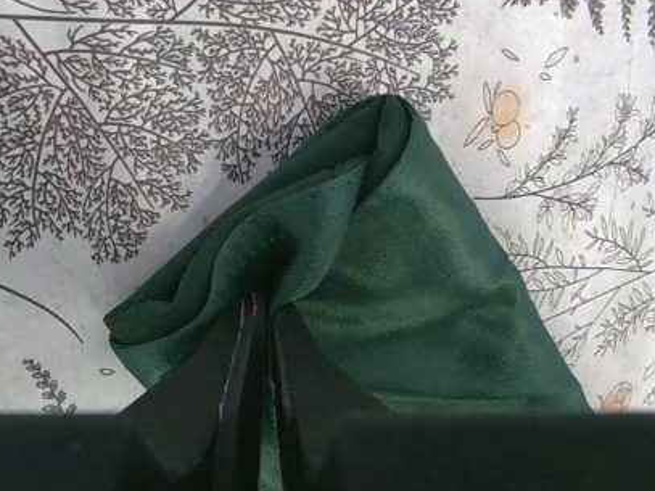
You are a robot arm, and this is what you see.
the spot at [168, 105] distance to camera: 0.136 m
est. distance the spot at [135, 45] to the spot at [483, 334]: 0.113 m
nearest to cam (the spot at [597, 255]|the spot at [135, 45]): the spot at [135, 45]
the spot at [438, 293] to the spot at [597, 255] straight line: 0.083 m
lens-to-spot at [483, 334] distance: 0.184 m
range the spot at [58, 140] to the spot at [168, 105]: 0.023 m
the spot at [58, 140] camera depth: 0.126 m
distance camera to the spot at [438, 293]: 0.173 m
